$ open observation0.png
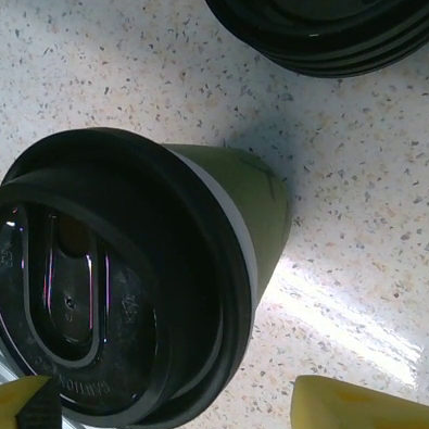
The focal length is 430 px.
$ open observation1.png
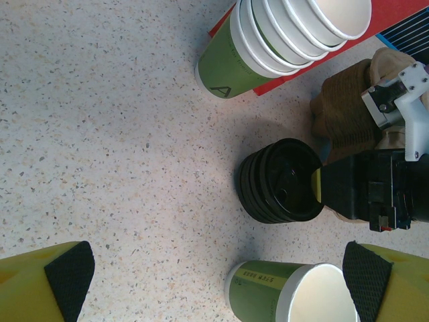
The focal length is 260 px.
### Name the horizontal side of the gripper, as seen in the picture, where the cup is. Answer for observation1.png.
right

